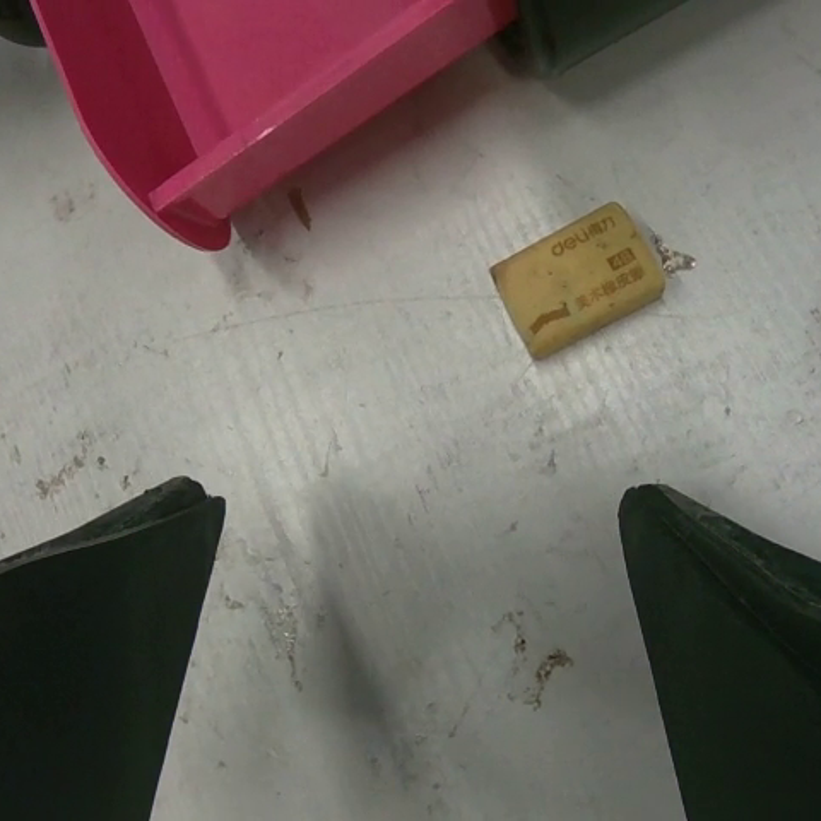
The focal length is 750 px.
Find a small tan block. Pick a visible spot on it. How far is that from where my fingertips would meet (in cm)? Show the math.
Where the fingertips would meet: at (415, 500), depth ≈ 14.9 cm
Small tan block: at (584, 277), depth ≈ 15.9 cm
Forward = object depth - fingertip depth = 15.9 - 14.9 = 1.0 cm
Right of the fingertips ≈ 3.6 cm
Down from the fingertips ≈ -4.6 cm
Distance = √(forward² + right² + down²) = √(1.0² + 3.6² + (-4.6)²) = 5.9 cm
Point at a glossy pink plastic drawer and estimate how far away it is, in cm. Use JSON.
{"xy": [221, 86], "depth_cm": 19.2}
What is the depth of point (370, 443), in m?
0.179
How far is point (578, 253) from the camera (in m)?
0.160
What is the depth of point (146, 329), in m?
0.197
